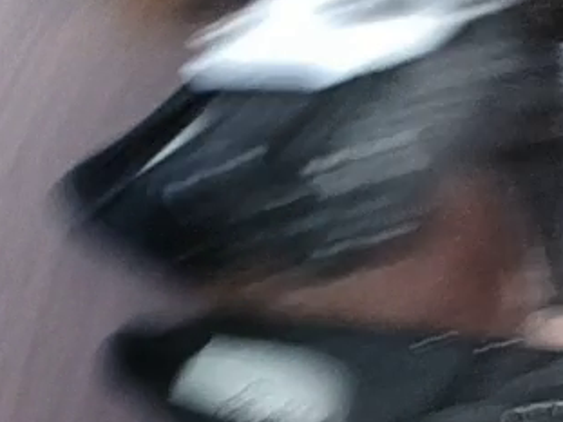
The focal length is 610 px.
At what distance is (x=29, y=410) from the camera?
268mm

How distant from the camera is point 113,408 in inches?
10.02

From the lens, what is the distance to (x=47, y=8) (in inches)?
14.84

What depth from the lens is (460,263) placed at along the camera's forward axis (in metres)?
0.23

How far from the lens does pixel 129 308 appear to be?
270 millimetres

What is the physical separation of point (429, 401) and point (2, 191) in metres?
0.27

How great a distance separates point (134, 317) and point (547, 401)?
0.18 metres

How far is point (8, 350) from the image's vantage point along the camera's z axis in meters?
0.28

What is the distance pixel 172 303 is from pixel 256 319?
0.07m

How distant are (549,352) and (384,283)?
3.07 inches

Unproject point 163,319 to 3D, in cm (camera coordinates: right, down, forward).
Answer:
(-5.2, 4.7, 26.2)

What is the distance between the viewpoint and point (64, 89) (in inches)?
13.36

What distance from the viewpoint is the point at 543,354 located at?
17.4 cm

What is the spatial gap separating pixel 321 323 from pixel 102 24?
247 mm

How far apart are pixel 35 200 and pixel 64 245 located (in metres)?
0.04

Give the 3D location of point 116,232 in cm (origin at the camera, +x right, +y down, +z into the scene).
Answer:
(-6.1, 0.7, 21.9)

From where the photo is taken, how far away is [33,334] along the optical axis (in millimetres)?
283

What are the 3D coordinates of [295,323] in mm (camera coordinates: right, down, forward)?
(5, 37, 199)
